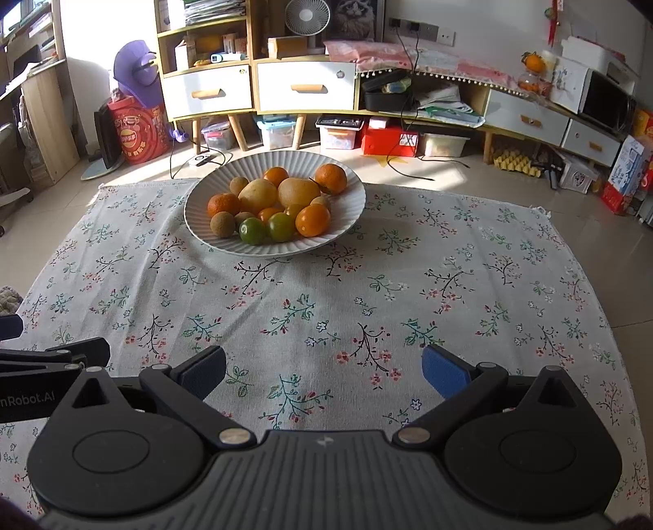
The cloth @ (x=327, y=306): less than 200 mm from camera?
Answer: nope
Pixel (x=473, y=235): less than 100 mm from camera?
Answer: nope
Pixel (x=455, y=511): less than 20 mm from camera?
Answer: nope
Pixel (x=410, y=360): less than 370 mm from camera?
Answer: yep
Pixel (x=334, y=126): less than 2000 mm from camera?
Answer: yep
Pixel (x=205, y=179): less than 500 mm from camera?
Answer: yep
